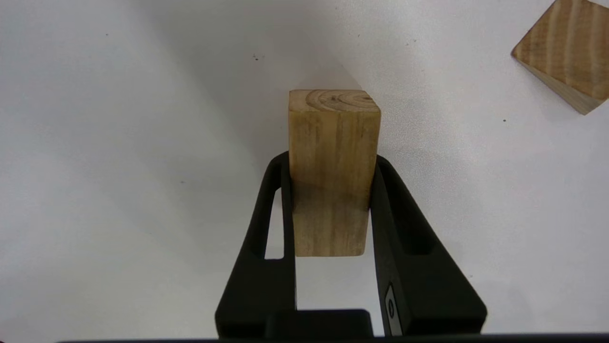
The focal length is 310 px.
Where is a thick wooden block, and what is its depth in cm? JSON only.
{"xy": [335, 116], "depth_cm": 9.3}
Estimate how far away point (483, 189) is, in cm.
14.6
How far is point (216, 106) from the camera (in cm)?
12.0
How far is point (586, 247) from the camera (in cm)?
17.0
